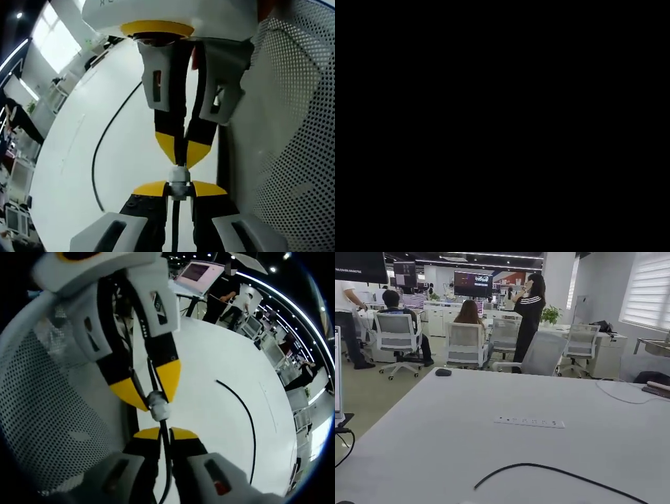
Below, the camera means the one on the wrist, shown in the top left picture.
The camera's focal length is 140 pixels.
Depth estimate for point (103, 39), please.
(A) 81 inches
(B) 35 inches
(C) 53 inches

A

Which one's further back, point (67, 85) or point (215, 91)?
(A) point (215, 91)
(B) point (67, 85)

B

Tell me which of point (173, 177) and point (72, 203) sits nearer to the lens.
(A) point (173, 177)
(B) point (72, 203)

A

For the log: distance between point (67, 85) and point (166, 87)?
(A) 139 inches
(B) 72 inches

A

